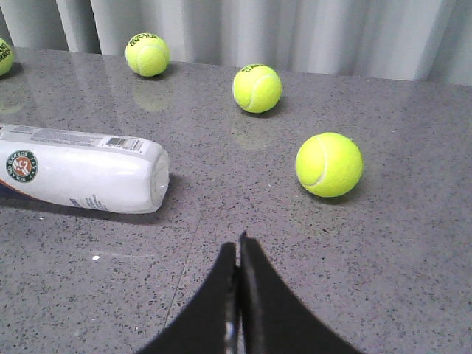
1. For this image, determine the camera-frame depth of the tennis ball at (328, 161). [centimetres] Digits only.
35.2
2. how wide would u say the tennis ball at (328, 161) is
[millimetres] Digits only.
66
